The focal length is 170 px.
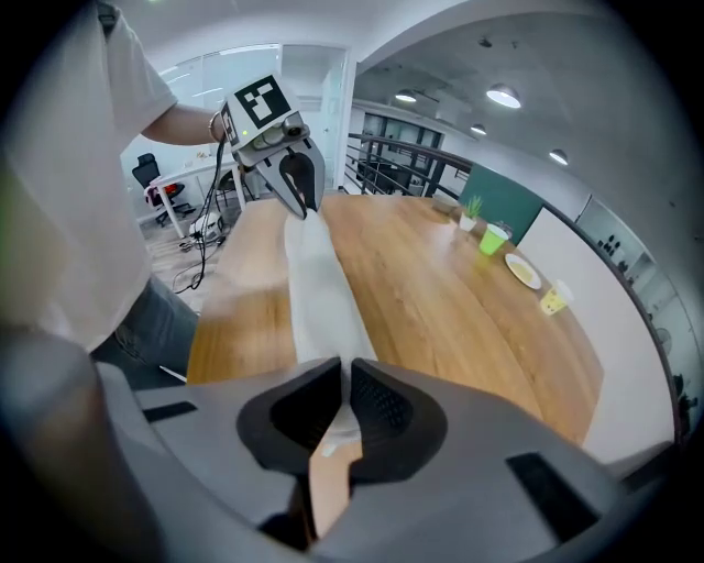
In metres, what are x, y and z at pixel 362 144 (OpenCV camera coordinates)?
(0.335, -3.650, 3.810)

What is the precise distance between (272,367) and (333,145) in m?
3.22

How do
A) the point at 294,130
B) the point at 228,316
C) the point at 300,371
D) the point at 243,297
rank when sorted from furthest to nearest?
the point at 243,297
the point at 228,316
the point at 294,130
the point at 300,371

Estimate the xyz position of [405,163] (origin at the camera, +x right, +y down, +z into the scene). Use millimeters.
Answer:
(2058, -4279, 5295)

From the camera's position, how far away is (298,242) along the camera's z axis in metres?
0.20

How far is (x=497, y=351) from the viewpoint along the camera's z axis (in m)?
0.22

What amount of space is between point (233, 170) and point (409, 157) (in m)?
6.16

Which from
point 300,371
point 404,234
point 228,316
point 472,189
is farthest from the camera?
point 472,189

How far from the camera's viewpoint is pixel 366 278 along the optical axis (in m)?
0.31

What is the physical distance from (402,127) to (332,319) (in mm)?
7015

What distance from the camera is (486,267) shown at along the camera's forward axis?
0.38 metres

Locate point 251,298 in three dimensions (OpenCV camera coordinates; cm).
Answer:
(-17.0, 3.6, 26.0)

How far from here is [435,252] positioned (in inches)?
15.67

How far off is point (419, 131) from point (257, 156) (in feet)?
24.02

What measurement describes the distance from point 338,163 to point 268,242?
9.178ft

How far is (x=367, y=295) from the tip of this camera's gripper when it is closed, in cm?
18.7

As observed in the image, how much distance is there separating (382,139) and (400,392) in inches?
86.49

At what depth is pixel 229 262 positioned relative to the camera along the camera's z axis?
12.37 inches

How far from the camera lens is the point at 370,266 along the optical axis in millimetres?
338

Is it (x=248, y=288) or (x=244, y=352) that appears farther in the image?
(x=248, y=288)

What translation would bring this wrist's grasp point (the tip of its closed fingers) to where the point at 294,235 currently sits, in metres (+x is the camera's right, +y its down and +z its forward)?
(-0.067, -0.109, 0.104)

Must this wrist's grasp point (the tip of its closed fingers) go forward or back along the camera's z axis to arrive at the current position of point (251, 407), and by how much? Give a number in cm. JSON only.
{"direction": "back", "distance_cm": 6.2}

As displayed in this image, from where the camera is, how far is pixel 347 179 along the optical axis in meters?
2.88

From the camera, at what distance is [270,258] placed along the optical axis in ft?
1.08

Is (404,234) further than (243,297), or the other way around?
(404,234)

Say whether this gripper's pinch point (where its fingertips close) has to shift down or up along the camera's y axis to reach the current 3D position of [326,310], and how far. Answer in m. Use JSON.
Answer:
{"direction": "up", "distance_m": 0.024}

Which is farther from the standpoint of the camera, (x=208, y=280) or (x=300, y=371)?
(x=208, y=280)
